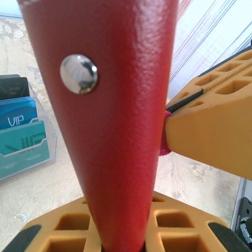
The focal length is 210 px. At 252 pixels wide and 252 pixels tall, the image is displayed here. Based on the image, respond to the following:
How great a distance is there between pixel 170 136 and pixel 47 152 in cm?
25.0

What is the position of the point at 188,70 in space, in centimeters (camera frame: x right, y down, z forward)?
(21.0, -18.9, 69.4)

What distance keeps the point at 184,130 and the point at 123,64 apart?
57mm

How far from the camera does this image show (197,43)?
2.151ft

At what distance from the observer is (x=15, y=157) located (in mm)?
256

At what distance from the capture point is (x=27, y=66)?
16.79 inches

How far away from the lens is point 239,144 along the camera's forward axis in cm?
7.2

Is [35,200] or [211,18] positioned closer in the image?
[35,200]

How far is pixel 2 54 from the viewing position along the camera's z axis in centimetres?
41.0

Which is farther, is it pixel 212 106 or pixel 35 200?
pixel 35 200

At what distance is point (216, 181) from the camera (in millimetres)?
499

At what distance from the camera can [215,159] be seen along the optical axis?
0.079m

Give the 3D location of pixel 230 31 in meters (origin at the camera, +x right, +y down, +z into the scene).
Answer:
(0.306, -0.277, 0.599)

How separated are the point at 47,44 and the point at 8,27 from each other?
1.870 feet

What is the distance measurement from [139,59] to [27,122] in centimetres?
28.7

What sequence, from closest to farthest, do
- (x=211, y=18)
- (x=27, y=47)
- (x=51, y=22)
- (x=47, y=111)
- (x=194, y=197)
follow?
(x=51, y=22), (x=47, y=111), (x=194, y=197), (x=27, y=47), (x=211, y=18)

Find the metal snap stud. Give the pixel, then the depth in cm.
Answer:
(79, 73), 3.4 cm

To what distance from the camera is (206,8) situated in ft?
2.013
